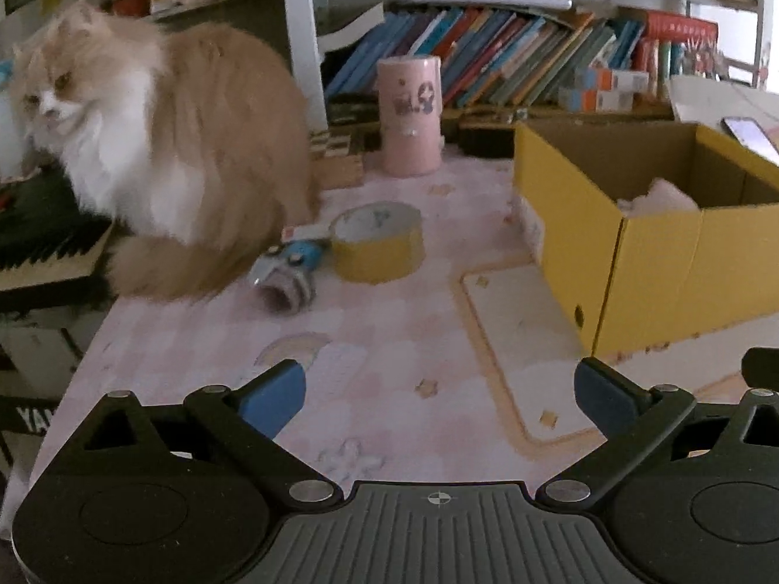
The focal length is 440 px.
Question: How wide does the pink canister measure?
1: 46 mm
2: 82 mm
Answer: 2

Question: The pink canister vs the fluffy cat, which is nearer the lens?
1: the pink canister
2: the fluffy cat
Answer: 2

